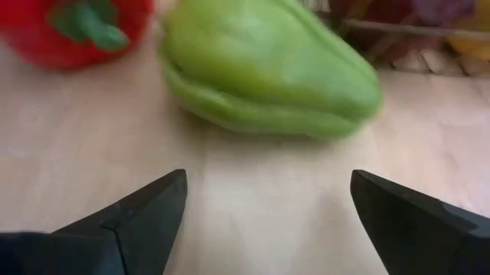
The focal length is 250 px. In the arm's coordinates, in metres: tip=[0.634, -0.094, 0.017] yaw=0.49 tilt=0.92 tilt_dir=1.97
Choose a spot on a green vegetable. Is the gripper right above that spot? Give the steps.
Green vegetable: pixel (266, 75)
Going straight down, the gripper lands at: (265, 189)
Offset right in the image ≈ -0.008 m
Offset up in the image ≈ 0.028 m
Image right, in the arm's axes = (cos(yaw), sin(yaw)) = (cos(0.49), sin(0.49)) = (0.882, 0.471)
Image up, in the arm's axes = (-sin(yaw), cos(yaw)) = (-0.471, 0.882)
Move = offset right · image right + offset up · image up = -0.008 · (0.882, 0.471) + 0.028 · (-0.471, 0.882) = (-0.020, 0.021) m
Target = tip + move = (0.634, -0.094) + (-0.020, 0.021) = (0.614, -0.073) m
Length of the move = √((-0.020)² + 0.021²) = 0.029 m
Lined up (within 0.02 m)? 0.029 ≥ 0.02, so no
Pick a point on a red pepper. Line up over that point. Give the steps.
Red pepper: pixel (66, 33)
Going straight down, the gripper lands at: (265, 189)
Offset right in the image ≈ -0.093 m
Offset up in the image ≈ 0.053 m
Image right, in the arm's axes = (cos(yaw), sin(yaw)) = (cos(0.49), sin(0.49)) = (0.882, 0.471)
Image up, in the arm's axes = (-sin(yaw), cos(yaw)) = (-0.471, 0.882)
Move = offset right · image right + offset up · image up = -0.093 · (0.882, 0.471) + 0.053 · (-0.471, 0.882) = (-0.107, 0.003) m
Target = tip + move = (0.634, -0.094) + (-0.107, 0.003) = (0.527, -0.091) m
Length of the move = √((-0.107)² + 0.003²) = 0.107 m
Lined up already (within 0.02 m)? 0.107 ≥ 0.02, so no
